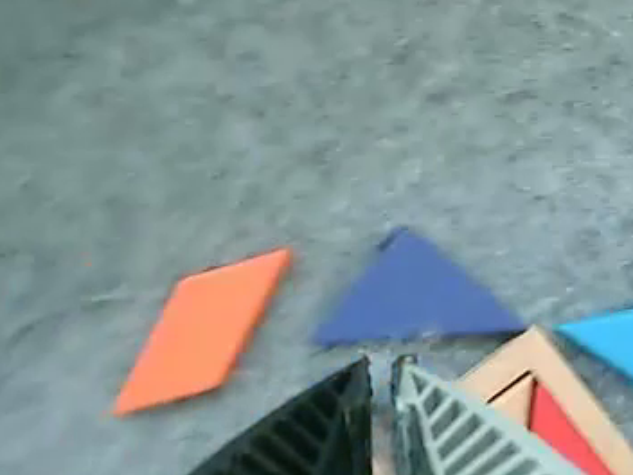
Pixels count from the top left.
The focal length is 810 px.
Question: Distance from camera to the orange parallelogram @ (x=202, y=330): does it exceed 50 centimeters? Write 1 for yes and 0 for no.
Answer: 0

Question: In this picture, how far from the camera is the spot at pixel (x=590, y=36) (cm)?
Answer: 23.9

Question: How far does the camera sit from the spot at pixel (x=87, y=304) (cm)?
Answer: 26.6

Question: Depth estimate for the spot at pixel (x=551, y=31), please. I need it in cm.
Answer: 24.2

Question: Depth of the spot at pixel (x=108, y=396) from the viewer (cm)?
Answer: 26.4

